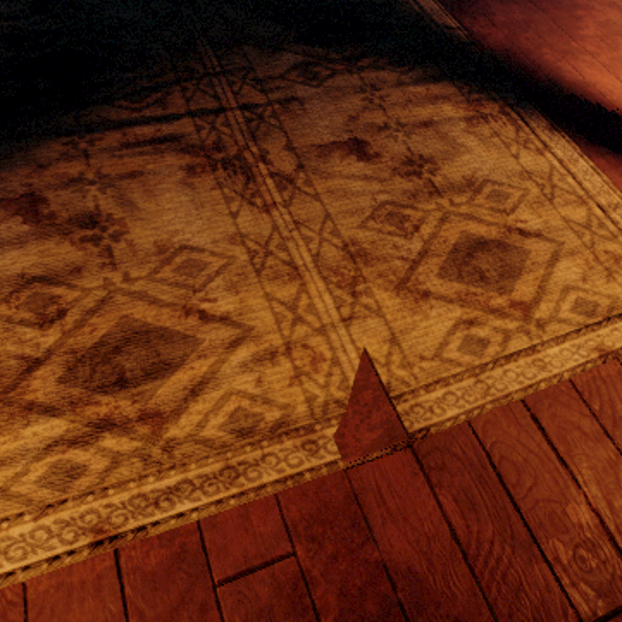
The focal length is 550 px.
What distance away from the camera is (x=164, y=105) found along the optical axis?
3117 millimetres

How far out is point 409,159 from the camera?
289 cm

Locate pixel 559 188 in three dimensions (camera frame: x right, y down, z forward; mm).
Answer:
(1317, -648, 2771)

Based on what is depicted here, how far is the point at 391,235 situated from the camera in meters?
2.55

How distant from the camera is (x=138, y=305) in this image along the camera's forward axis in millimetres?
2310

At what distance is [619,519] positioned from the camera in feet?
5.75

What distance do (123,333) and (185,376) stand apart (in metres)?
0.32

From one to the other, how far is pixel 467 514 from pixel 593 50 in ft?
11.6

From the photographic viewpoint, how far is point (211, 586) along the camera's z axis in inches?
66.6

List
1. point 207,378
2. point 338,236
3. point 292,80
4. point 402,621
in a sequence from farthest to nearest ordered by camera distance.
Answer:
1. point 292,80
2. point 338,236
3. point 207,378
4. point 402,621

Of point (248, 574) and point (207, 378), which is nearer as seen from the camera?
point (248, 574)

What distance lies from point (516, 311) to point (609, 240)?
0.73 metres

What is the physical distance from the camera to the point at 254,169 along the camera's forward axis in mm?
2815

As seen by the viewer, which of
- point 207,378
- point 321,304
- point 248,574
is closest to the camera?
point 248,574

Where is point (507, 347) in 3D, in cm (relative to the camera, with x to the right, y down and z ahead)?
(81, 15, 217)

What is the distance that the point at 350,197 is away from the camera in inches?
107

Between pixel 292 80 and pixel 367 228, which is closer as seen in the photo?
pixel 367 228

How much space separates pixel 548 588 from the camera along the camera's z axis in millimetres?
1633

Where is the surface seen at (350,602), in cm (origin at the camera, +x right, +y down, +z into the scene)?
(13, 88, 164)

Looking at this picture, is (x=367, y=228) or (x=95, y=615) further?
(x=367, y=228)

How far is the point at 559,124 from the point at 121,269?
8.41 ft

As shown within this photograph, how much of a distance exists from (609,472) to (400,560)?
0.84m

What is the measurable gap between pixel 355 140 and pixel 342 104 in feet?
1.09
